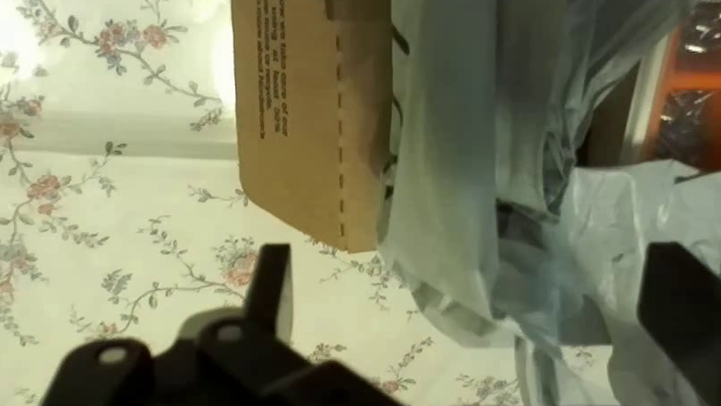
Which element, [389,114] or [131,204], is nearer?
[389,114]

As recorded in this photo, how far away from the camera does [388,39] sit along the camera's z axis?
264mm

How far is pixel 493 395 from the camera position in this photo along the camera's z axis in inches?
22.44

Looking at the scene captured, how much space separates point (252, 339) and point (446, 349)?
0.446 m

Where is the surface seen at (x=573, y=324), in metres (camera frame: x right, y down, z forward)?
(0.074, 0.042, 0.229)

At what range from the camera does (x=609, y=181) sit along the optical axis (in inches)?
8.85

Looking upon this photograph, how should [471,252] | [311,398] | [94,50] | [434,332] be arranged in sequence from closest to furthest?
[311,398]
[471,252]
[94,50]
[434,332]

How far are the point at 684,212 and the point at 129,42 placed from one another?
32.6 cm

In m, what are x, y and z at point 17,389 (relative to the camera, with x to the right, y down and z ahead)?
(-0.273, 0.148, 0.518)

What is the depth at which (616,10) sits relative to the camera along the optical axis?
20.7 centimetres

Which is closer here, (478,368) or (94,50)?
(94,50)

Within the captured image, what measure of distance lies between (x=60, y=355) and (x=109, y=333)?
0.151 ft

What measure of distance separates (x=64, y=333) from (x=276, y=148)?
276 mm

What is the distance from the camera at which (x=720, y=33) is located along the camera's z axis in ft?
0.723

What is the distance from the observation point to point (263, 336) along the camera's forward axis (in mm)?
114

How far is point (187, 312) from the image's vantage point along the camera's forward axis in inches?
19.54

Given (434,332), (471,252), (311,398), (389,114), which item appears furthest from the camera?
(434,332)

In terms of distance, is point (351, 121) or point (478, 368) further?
point (478, 368)

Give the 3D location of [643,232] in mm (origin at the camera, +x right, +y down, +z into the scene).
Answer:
(99, 10, 231)

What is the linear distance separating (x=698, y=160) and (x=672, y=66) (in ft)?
0.128

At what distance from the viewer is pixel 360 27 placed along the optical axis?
264mm

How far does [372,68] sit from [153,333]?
0.323m

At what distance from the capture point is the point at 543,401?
22.2 cm
